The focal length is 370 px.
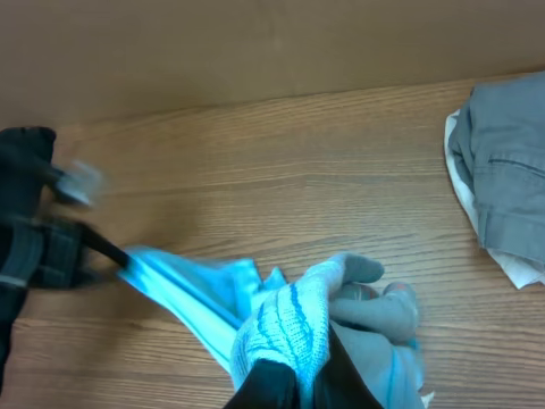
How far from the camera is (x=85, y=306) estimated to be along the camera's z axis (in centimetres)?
60.4

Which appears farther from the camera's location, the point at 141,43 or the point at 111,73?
the point at 111,73

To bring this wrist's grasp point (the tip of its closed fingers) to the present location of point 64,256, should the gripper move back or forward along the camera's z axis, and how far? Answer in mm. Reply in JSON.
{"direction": "forward", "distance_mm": 277}

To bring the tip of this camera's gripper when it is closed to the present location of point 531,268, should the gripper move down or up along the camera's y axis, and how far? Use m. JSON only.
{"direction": "down", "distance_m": 0.044}

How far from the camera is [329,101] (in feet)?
2.031

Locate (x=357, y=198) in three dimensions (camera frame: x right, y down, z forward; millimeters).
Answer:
(127, -9, 542)

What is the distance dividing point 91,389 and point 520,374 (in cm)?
57.2

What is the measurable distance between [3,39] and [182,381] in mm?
540

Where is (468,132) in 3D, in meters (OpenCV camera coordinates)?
(0.259, -0.095, 0.464)

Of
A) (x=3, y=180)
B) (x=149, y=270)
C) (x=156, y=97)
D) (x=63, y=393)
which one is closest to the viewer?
(x=3, y=180)

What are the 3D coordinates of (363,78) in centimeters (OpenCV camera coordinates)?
(14.8, -20.3, 58.2)

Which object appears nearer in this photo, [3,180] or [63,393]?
[3,180]

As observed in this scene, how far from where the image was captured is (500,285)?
44.4 centimetres

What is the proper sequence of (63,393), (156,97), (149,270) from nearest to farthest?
(149,270), (63,393), (156,97)

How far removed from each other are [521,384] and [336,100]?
47.6 centimetres

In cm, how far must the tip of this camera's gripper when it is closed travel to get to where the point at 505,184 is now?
40.5

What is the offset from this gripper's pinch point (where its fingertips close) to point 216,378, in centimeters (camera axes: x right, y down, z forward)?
(-8.3, 20.1, 41.1)

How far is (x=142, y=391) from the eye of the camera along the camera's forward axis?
0.528 metres

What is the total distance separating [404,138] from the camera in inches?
21.91

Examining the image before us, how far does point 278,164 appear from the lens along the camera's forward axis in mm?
602

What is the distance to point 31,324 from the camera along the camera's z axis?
62.0 cm

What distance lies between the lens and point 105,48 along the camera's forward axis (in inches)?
21.76

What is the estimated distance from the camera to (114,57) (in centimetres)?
57.1

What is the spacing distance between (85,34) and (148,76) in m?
0.105

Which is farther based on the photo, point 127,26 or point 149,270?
point 127,26

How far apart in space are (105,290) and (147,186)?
0.595ft

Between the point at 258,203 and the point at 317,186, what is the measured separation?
97 millimetres
